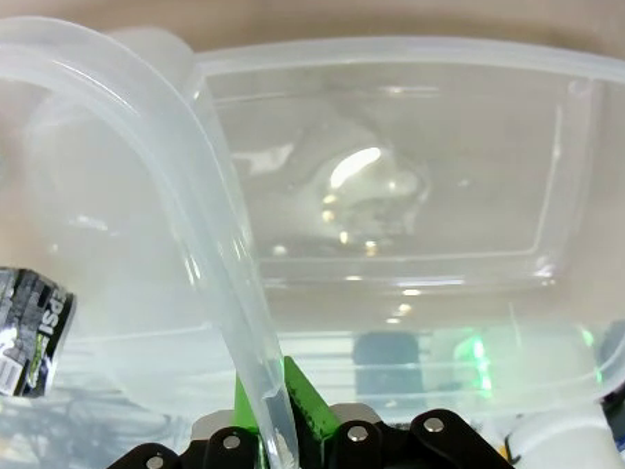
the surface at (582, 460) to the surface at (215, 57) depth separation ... 0.102 meters
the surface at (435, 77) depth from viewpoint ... 0.275 meters
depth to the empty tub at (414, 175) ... 0.309 meters
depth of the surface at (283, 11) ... 0.256 meters
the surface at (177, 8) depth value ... 0.254 meters
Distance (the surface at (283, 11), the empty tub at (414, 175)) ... 0.127 meters
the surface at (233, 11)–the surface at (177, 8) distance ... 0.032 meters
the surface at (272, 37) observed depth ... 0.264 meters
